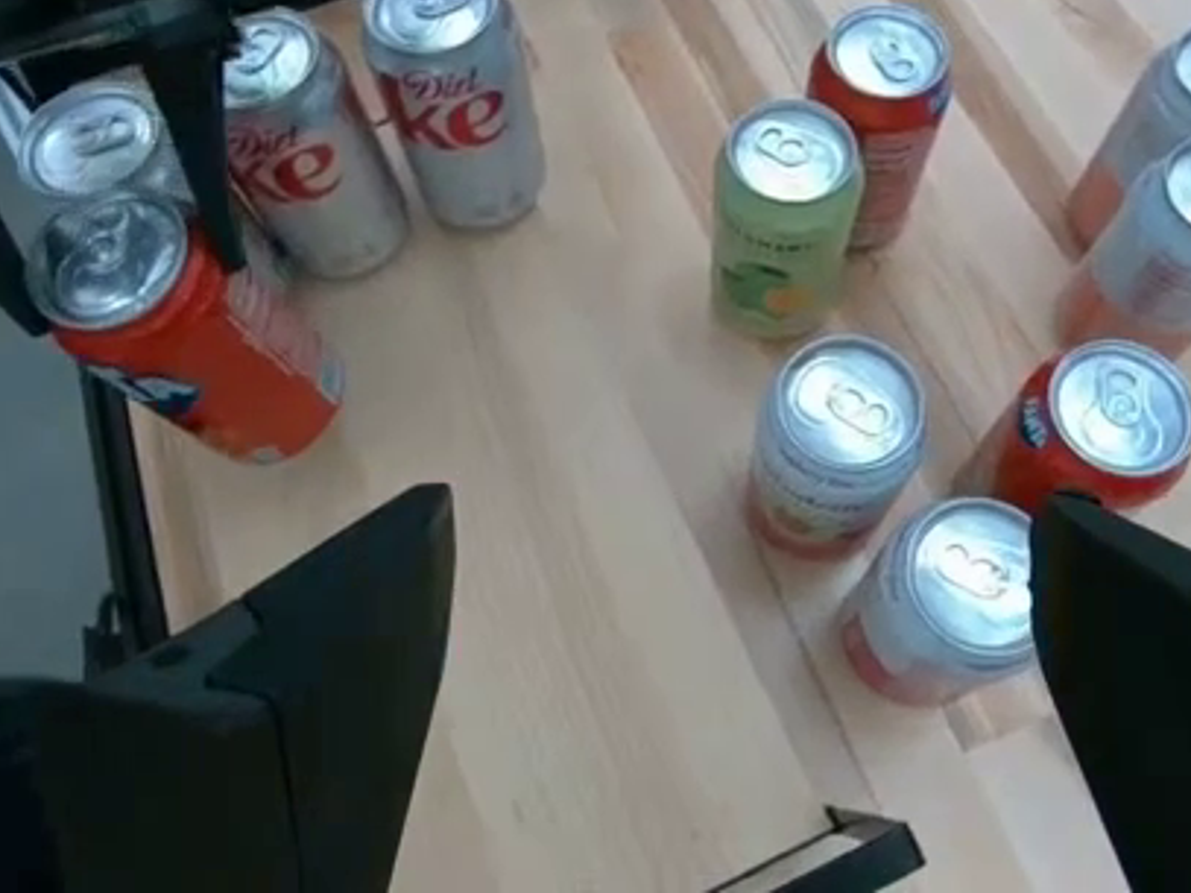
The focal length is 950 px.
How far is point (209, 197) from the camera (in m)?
0.31
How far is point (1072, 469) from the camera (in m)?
0.35
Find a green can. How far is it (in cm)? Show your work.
Position in the image: (788, 174)
Opposite edges: (715, 219), (853, 219)
Apparent span = 853 - 715 = 138 px
Real span ≈ 6.1 cm
Depth = focal length · real span / apparent span = 950 · 6.1 / 138 = 42.0 cm
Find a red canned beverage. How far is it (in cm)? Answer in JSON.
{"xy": [185, 332], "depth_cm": 31.8}
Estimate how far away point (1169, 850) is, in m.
0.08
